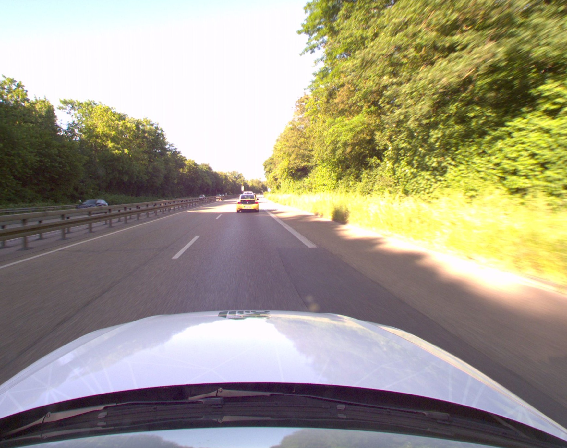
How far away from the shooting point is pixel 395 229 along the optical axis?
36.9 ft

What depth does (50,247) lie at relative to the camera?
27.3ft

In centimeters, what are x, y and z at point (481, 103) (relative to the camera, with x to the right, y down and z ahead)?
(773, -479, 1333)

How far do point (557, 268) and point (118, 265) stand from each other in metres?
7.89

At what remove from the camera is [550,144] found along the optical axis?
9882 millimetres

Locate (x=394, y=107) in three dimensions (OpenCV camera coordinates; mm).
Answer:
(3973, -4240, 11844)

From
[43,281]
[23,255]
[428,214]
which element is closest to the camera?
[43,281]

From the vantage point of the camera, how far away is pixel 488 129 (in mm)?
12400

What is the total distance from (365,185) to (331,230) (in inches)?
420

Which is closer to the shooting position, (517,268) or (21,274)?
(21,274)

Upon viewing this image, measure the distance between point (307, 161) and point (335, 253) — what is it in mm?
36026

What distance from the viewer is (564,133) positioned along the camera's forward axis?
9.56 m

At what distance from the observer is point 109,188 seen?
5472 cm

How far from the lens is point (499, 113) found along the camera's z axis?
14081 millimetres

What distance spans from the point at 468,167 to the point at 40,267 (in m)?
14.4

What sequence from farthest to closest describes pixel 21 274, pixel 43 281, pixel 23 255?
pixel 23 255
pixel 21 274
pixel 43 281

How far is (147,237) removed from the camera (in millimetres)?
10285

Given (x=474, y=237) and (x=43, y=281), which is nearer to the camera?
(x=43, y=281)

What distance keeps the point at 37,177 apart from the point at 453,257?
3856 centimetres

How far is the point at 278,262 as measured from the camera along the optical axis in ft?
23.1

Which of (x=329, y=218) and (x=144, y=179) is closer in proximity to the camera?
(x=329, y=218)

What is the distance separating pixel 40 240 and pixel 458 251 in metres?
13.2

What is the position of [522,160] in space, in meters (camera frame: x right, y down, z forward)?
(7.05, -1.94, 10.43)
